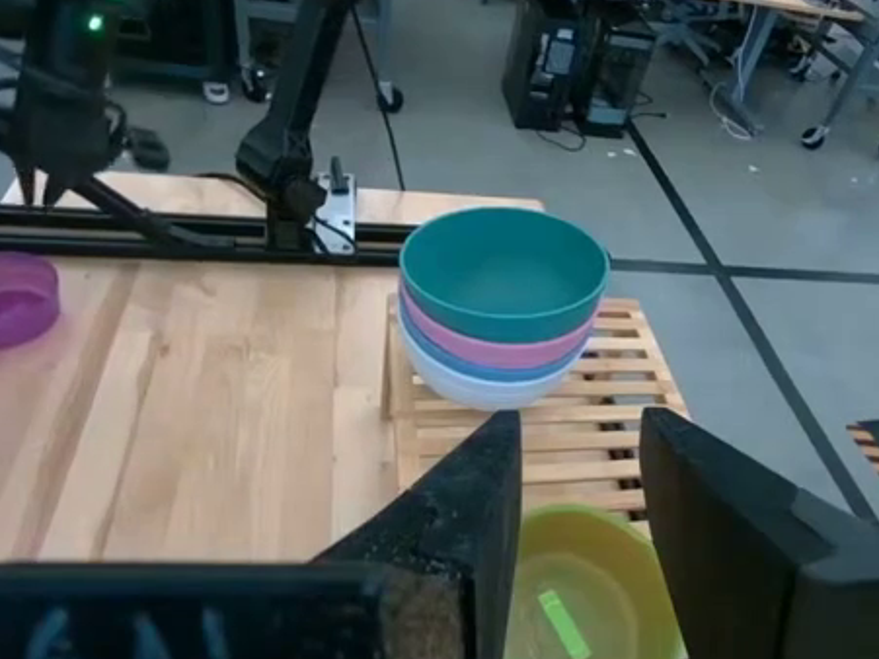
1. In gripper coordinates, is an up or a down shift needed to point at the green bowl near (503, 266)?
down
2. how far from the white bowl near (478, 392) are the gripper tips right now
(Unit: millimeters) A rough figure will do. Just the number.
339
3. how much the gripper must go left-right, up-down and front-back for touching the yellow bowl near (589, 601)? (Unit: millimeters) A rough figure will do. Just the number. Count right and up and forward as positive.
35, -248, 216
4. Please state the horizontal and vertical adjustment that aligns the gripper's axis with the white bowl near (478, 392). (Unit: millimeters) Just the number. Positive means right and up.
-38, -145
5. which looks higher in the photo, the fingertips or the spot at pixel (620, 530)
the fingertips
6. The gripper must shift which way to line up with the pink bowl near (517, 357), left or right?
left
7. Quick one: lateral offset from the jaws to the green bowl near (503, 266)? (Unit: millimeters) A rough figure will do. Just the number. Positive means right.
-22
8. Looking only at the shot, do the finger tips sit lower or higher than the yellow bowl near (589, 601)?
higher
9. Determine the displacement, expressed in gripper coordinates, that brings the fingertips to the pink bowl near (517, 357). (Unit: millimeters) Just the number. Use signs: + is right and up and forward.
-11, -112, 290
